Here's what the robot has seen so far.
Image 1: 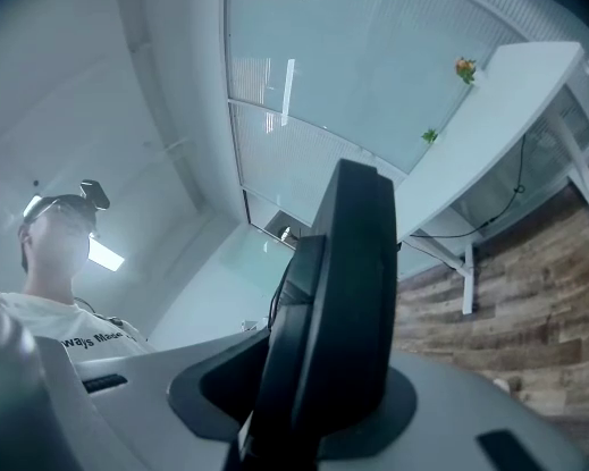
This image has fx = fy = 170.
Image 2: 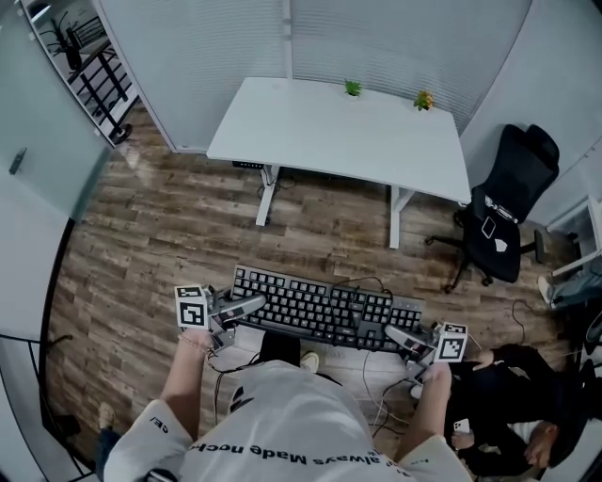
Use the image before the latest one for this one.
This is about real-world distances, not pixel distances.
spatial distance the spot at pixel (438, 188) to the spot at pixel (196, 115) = 2.24 m
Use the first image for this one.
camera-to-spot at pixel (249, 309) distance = 2.38 m
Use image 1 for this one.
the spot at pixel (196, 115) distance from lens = 1.56 m
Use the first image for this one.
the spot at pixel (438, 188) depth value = 0.50 m
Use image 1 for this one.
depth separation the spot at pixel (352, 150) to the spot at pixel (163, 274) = 1.42 m
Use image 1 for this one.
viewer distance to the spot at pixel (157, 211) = 2.30 m
